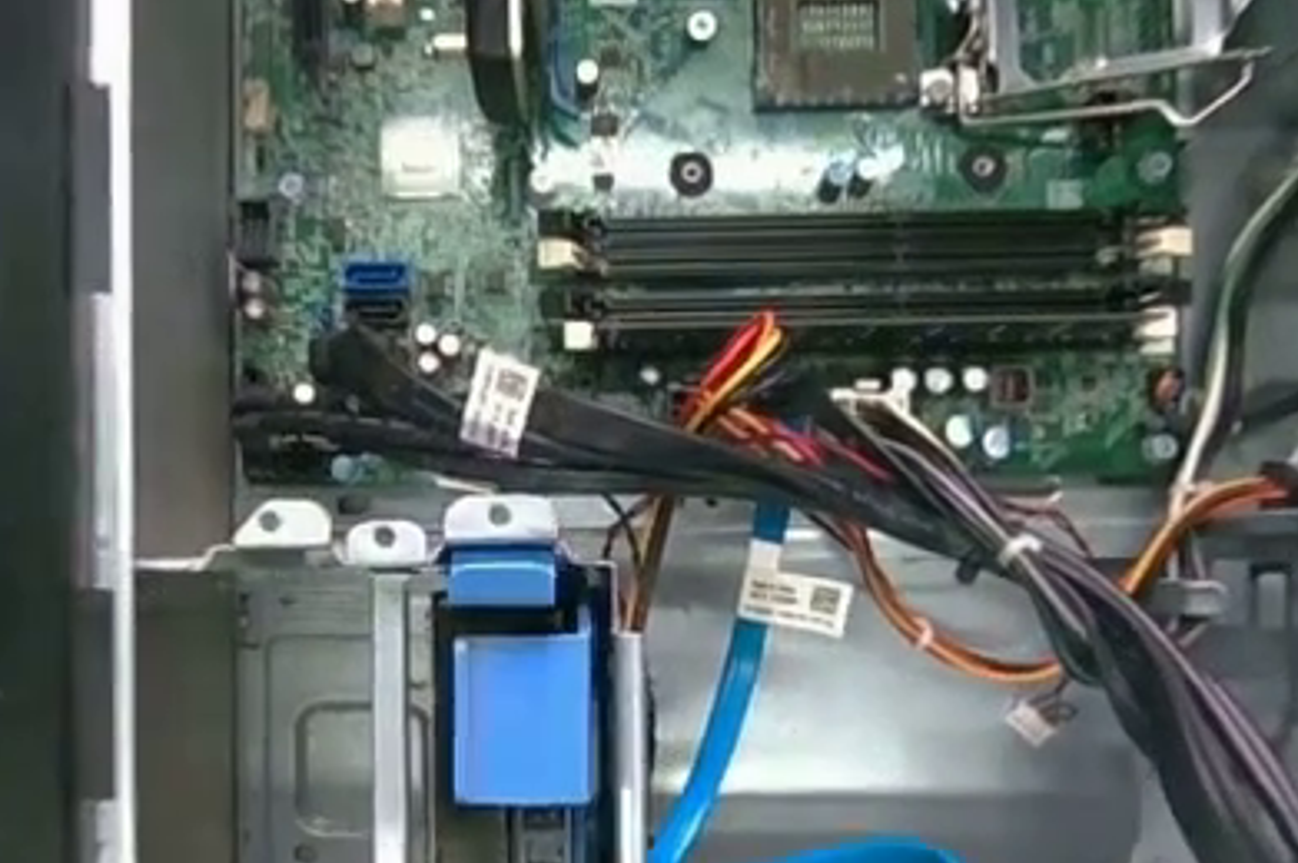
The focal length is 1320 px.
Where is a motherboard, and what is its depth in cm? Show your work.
Pixel: (652, 34)
Edges: (244, 96), (1177, 105)
Size in pixels = √((1177 - 244)² + (105 - 96)²) = 933 px
Physical size ≈ 23.5 cm
Distance from the camera = focal length × physical size / size in pixels = 1320 × 23.5 / 933 = 33.2 cm
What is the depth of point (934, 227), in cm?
33.2
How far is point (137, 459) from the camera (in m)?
0.201
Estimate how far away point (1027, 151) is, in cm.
33.7
